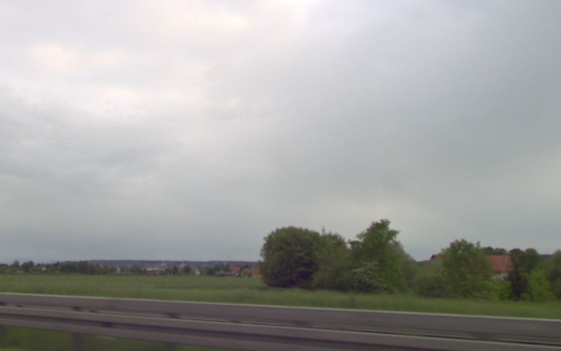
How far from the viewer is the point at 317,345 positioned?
7.25 metres

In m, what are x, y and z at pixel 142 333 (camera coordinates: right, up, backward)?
(-1.83, -2.03, -8.57)

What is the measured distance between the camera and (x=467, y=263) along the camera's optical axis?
8388 centimetres

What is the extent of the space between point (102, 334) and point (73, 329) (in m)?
0.66

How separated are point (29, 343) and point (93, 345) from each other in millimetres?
1061

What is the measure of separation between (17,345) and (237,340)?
4.94 m

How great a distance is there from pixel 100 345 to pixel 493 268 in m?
78.7

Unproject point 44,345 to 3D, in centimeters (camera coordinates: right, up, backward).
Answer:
(-390, -272, -1046)

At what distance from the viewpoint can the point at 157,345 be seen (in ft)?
30.3

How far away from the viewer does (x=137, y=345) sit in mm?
9567

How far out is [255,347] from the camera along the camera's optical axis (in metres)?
7.55

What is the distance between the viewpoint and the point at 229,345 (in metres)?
7.81

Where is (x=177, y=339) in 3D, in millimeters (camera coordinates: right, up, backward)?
(-1299, -2000, -8194)

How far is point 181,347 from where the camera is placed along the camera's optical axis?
9443mm

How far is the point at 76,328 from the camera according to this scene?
9.28 meters

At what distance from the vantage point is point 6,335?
10.8 metres

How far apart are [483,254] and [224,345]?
8066 cm
